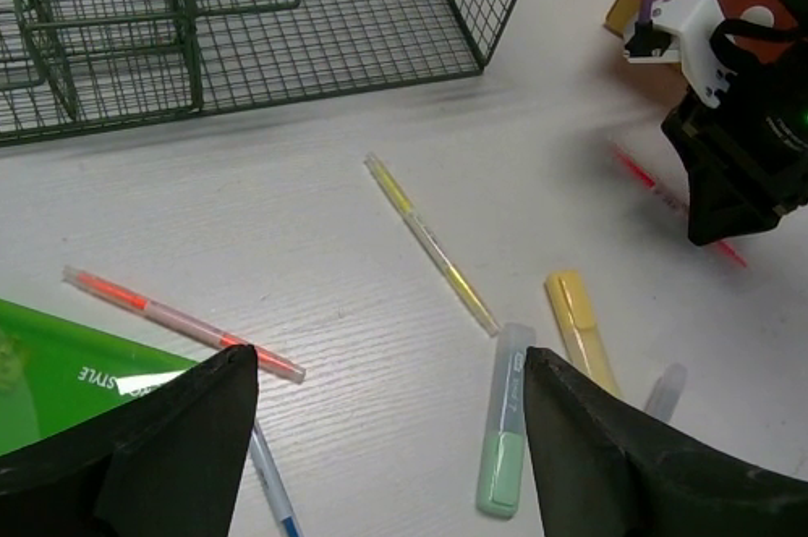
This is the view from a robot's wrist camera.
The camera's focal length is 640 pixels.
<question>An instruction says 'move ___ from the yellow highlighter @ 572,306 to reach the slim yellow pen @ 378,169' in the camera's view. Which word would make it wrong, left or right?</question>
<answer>right</answer>
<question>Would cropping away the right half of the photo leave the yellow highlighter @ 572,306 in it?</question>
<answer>no</answer>
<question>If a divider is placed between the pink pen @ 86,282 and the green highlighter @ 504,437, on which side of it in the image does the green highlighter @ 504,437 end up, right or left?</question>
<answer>right</answer>
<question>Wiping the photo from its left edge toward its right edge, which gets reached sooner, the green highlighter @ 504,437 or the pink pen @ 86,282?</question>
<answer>the pink pen</answer>
